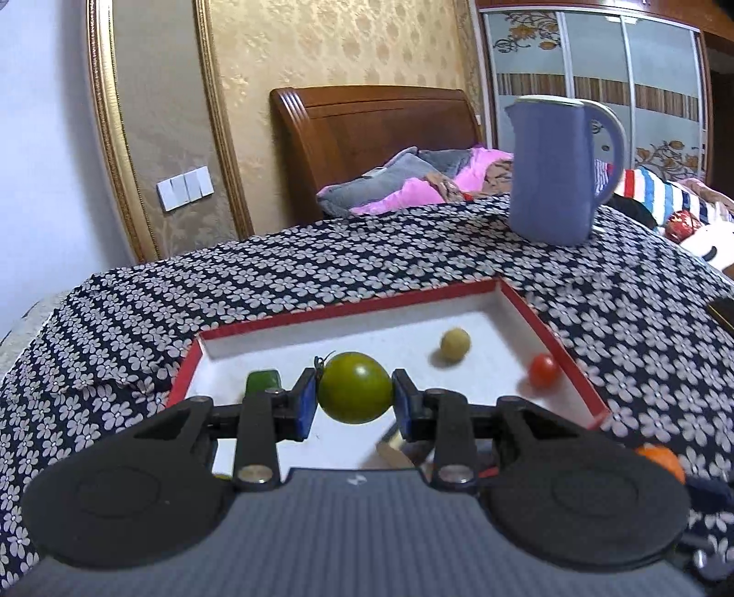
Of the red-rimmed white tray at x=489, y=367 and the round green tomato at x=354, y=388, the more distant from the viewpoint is the red-rimmed white tray.
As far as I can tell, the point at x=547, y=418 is 7.4 centimetres from the camera.
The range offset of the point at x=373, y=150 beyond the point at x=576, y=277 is 105.7 centimetres.
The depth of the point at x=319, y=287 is 43.7 centimetres.
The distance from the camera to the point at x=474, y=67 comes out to 231.7 centimetres.
